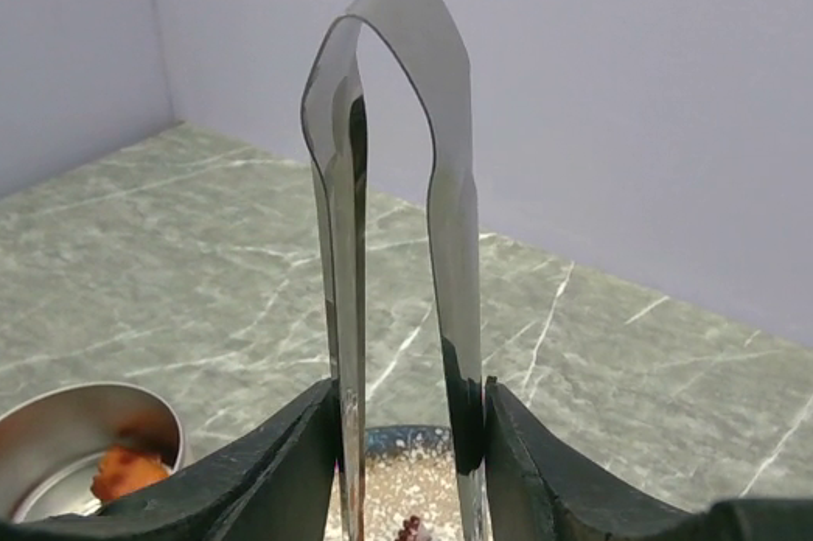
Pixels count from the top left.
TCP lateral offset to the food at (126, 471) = Left 17 cm
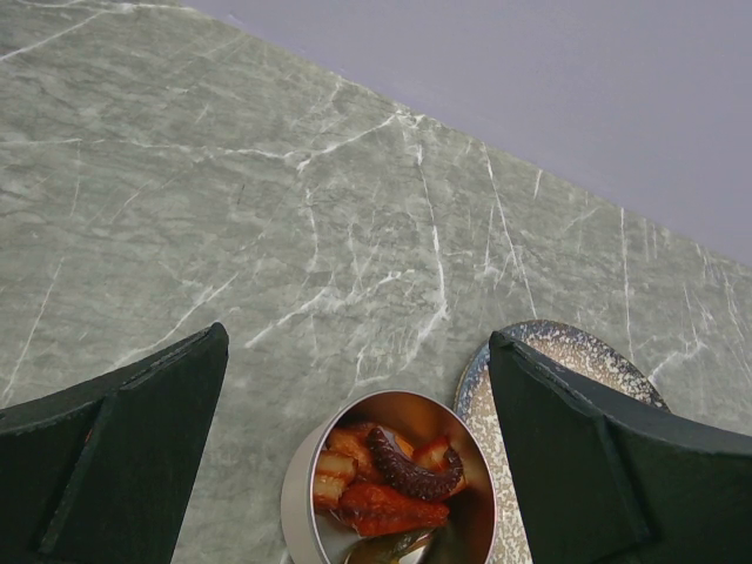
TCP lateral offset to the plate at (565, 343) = Right 19 cm
